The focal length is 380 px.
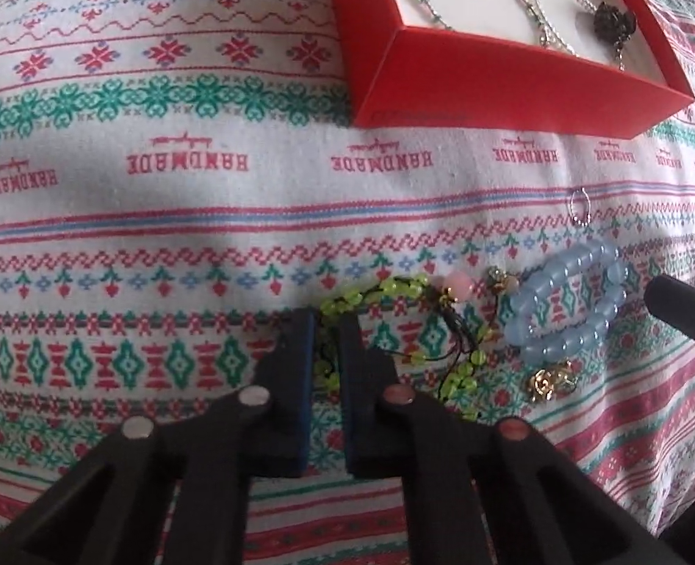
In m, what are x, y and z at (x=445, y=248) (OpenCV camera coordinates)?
(0.037, -0.012, 0.137)

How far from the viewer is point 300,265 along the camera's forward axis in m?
0.119

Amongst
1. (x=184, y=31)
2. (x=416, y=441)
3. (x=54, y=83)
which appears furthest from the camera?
(x=184, y=31)

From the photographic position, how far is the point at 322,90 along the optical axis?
129 mm

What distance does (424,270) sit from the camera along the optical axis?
0.438 feet

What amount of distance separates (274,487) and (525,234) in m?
0.134

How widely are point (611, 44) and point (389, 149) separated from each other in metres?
0.139

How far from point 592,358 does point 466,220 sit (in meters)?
0.093

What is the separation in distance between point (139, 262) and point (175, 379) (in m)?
0.040

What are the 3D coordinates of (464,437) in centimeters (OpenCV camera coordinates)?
(2.5, 3.3, 7.2)

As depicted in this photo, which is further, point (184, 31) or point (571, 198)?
point (571, 198)

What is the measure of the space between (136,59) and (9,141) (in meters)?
0.058

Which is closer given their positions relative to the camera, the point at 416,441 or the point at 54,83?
the point at 416,441

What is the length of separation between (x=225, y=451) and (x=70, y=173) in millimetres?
103

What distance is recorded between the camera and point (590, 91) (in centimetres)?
11.2

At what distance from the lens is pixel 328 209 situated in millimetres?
122

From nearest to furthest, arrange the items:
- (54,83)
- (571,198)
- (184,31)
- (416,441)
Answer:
(416,441)
(54,83)
(184,31)
(571,198)

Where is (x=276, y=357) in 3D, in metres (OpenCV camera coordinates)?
(-0.018, 0.020, 0.096)

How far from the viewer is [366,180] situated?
0.131 m

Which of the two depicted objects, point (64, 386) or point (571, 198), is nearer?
point (64, 386)

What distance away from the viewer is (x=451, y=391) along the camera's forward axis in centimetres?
13.1

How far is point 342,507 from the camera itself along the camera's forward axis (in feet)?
0.369

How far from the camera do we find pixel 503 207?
0.143m
